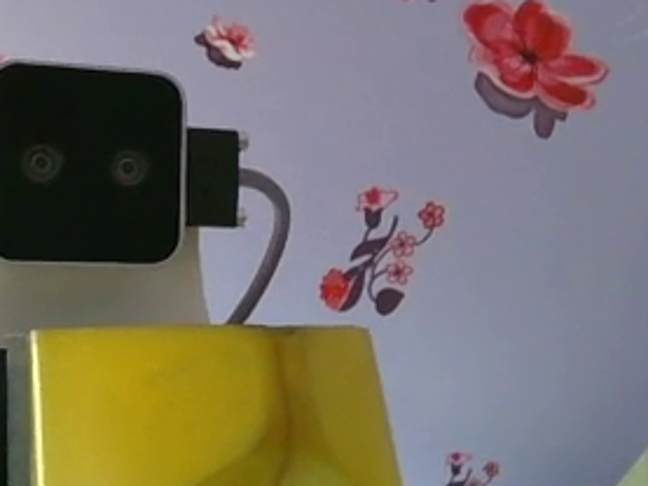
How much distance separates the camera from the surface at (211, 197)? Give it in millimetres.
200
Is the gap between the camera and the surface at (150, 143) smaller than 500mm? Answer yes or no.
Yes
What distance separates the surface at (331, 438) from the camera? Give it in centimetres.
10.7
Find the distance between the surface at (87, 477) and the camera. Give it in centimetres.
10.5
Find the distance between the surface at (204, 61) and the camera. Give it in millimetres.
703
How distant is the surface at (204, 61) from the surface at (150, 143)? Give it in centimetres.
52.9
